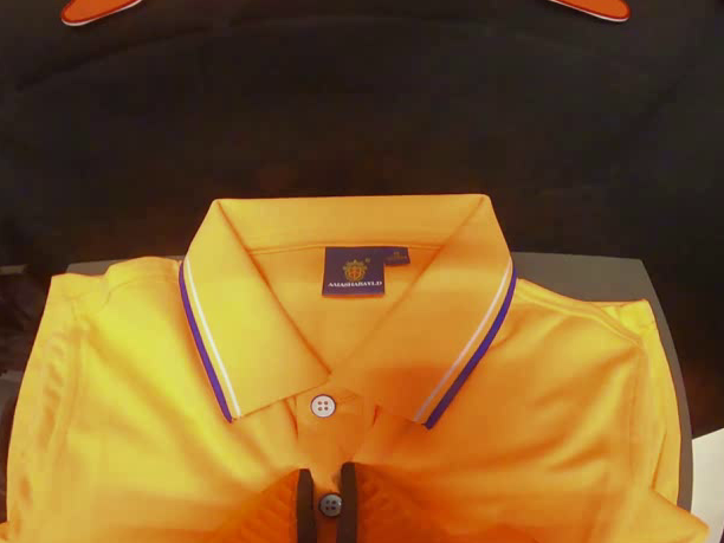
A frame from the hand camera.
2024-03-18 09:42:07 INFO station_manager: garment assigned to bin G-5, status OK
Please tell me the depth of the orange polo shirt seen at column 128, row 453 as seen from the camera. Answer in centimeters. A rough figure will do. 15
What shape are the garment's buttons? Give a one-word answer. Round
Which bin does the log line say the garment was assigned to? The garment was assigned to bin G-5.
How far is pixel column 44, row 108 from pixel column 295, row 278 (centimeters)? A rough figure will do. 55
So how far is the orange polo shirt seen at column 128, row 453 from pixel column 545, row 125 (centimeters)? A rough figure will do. 63
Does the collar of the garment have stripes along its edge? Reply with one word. Yes
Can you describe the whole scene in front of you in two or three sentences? A yellow-orange polo shirt is laid out in front of me, with its collar open and a dark label showing inside the neck. Behind it is a large black area, with two orange-red pieces partly visible at the top edge. Dark gripper-like fingers reach in from the bottom, near one of the buttons.
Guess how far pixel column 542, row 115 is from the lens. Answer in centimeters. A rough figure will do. 48
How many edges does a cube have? Twelve edges
